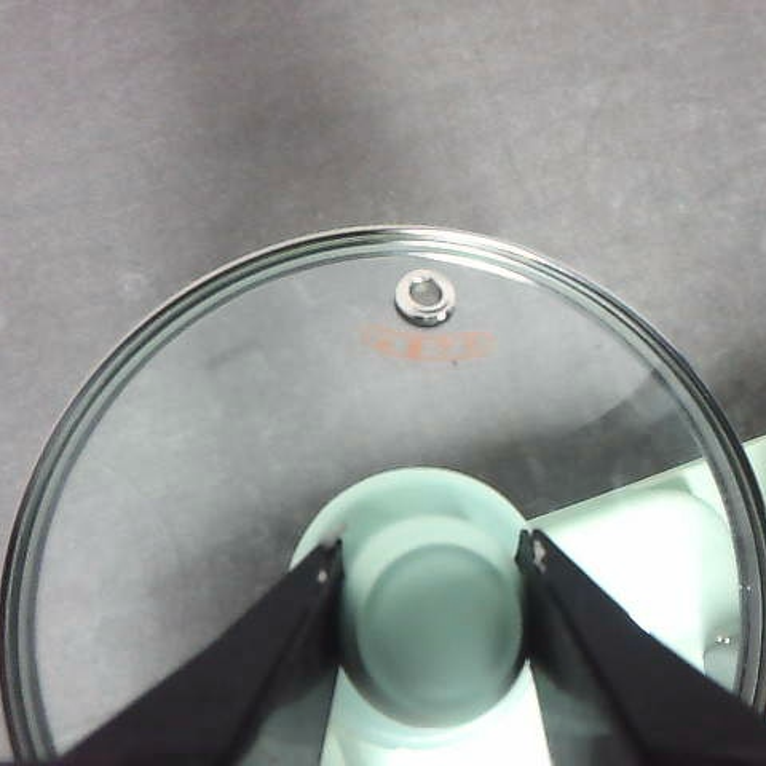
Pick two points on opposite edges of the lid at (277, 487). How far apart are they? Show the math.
Actual size ≈ 14.6 cm
Endpoints: (23, 504), (742, 457)
Size in the image = √((742 − 23)² + (504 − 457)²) = 721 px
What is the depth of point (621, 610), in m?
0.093
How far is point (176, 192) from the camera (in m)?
0.374
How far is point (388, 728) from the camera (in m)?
0.112
